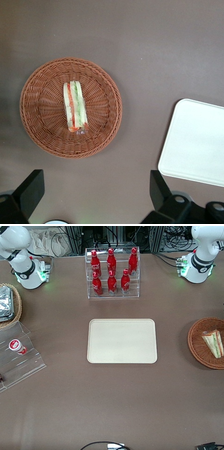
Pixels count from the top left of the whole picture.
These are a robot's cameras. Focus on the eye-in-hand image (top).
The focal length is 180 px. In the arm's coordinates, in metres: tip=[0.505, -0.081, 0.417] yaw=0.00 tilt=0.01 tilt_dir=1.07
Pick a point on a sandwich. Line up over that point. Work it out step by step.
Sandwich: at (75, 107)
Spot straight below the gripper: (106, 111)
Gap right in the picture ~ -0.081 m
Gap up in the picture ~ 0.023 m
Picture right, in the arm's axes = (cos(yaw), sin(yaw)) = (cos(0.00), sin(0.00)) = (1.000, 0.000)
Picture up, in the arm's axes = (-sin(yaw), cos(yaw)) = (0.000, 1.000)
Move = gap right * picture right + gap up * picture up = -0.081 * (1.000, 0.000) + 0.023 * (0.000, 1.000) = (-0.081, 0.023) m
Target = tip + move = (0.505, -0.081) + (-0.081, 0.023) = (0.424, -0.058) m
Length of the move = sqrt((-0.081)**2 + 0.023**2) = 0.084 m
Already lined up (within 0.02 m)? 0.084 >= 0.02, so no
